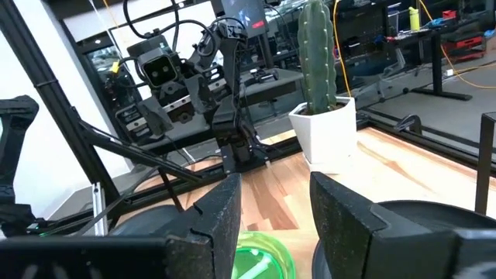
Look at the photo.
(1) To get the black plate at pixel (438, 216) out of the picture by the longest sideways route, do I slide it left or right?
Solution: Left
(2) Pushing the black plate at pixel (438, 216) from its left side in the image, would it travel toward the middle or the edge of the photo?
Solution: The edge
